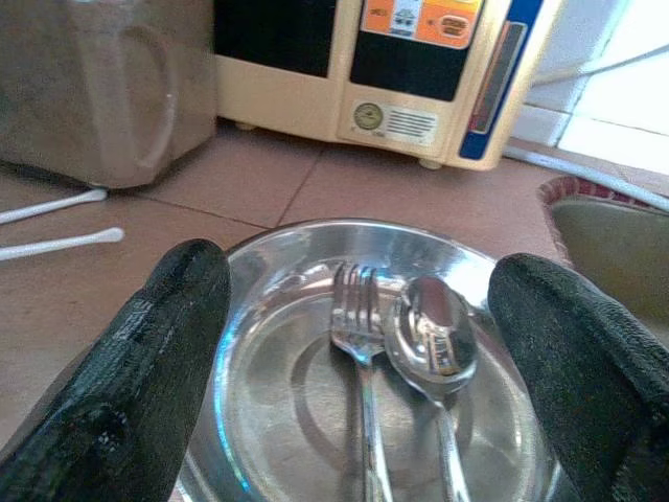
**Question:** how much farther is pixel (135, 208) compared to pixel (257, 286)
Answer in centimeters. No need to be exact.
**Answer:** 6 cm

**Question:** Give the range difference of pixel (251, 307) relative to pixel (215, 326). Answer in centimeters. No need to be exact.
**Answer:** 9 cm

**Question:** Pixel (571, 321) to pixel (251, 307), how far? Answer in centimeters. No need to be exact.
**Answer:** 14 cm

**Question:** Pixel (215, 326) from pixel (135, 208), distance? Answer in centimeters. No need to be exact.
**Answer:** 18 cm

